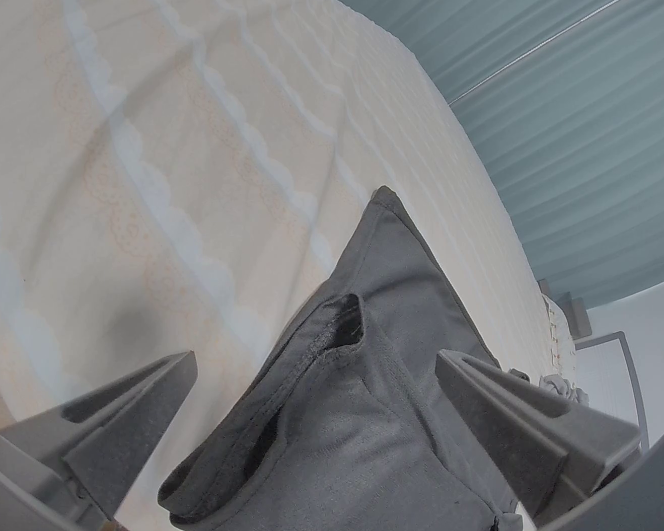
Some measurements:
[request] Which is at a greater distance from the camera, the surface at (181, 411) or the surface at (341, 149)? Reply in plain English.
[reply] That would be the surface at (341, 149).
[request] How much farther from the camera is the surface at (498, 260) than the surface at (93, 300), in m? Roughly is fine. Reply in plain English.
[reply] It's 0.51 metres deeper.
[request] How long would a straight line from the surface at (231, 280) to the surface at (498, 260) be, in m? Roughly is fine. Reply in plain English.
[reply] About 0.65 metres apart.
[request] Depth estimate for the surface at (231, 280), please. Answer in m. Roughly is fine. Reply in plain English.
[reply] Looks like 0.12 metres.
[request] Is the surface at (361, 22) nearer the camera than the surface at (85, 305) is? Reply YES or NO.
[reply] NO
